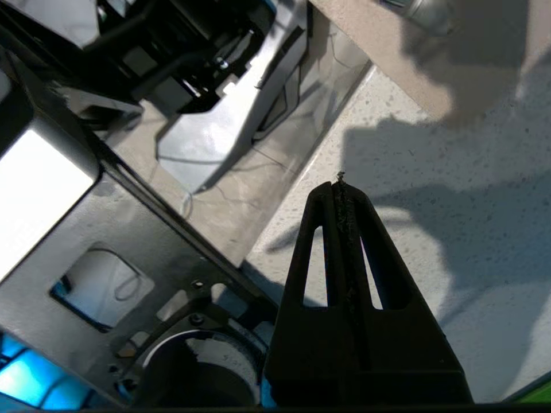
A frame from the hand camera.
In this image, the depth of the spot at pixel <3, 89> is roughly 0.284 m.
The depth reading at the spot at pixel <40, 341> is 0.310 m.
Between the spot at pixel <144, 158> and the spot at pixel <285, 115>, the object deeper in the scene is the spot at pixel <144, 158>.
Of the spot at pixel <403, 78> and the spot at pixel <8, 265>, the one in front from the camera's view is the spot at pixel <403, 78>.
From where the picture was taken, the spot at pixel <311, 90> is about 1.000 m away.
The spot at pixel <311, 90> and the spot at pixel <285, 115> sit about 0.189 m from each other.
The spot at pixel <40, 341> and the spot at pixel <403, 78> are 0.337 m apart.
